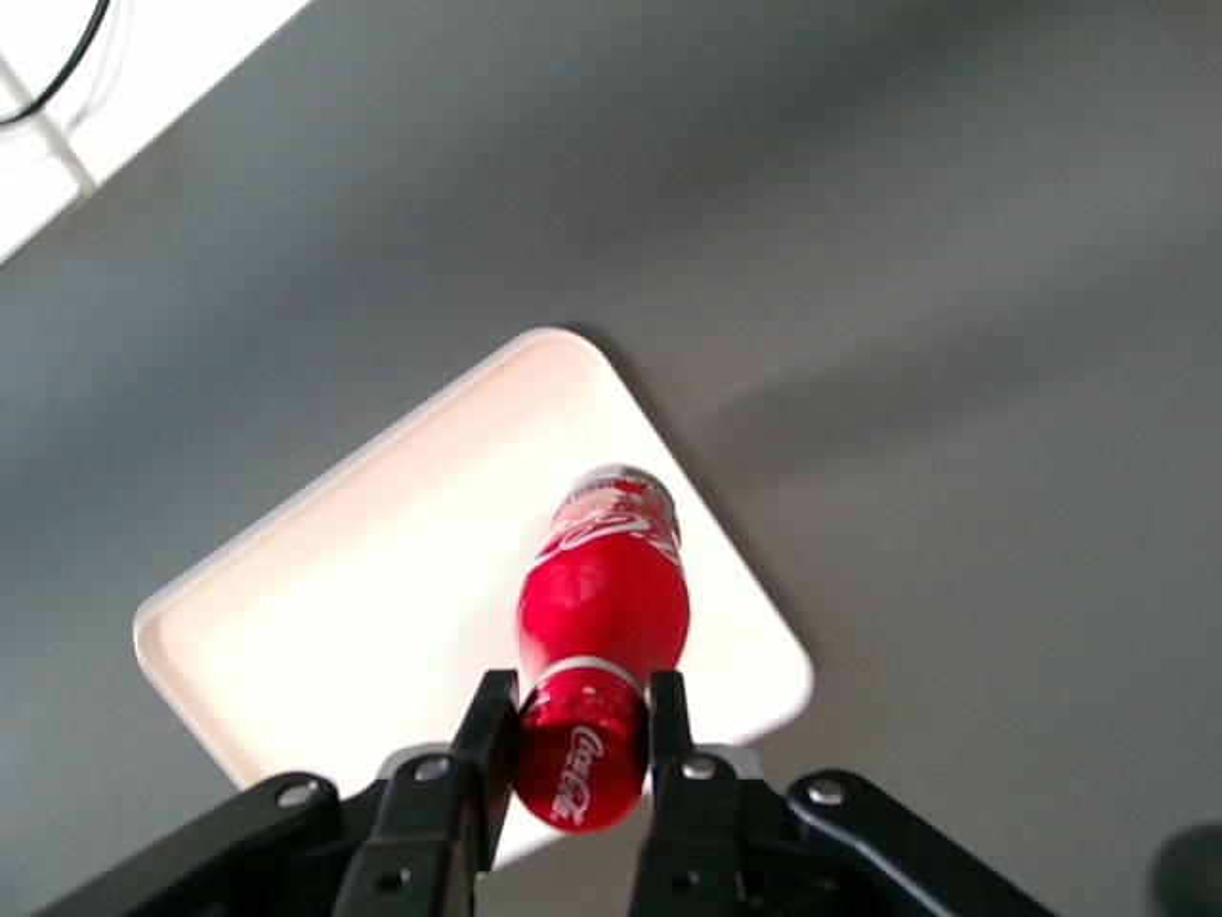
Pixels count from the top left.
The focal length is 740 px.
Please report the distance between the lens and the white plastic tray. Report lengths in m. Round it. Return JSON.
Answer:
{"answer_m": 0.44}
